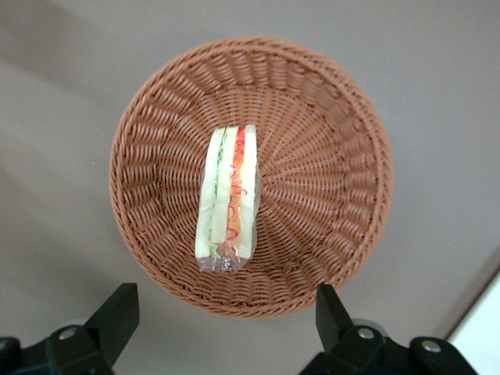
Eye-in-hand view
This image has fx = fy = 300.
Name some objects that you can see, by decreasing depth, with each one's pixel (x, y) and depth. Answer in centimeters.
- brown wicker basket: [326, 164], 34.5 cm
- wrapped sandwich: [226, 236], 25.3 cm

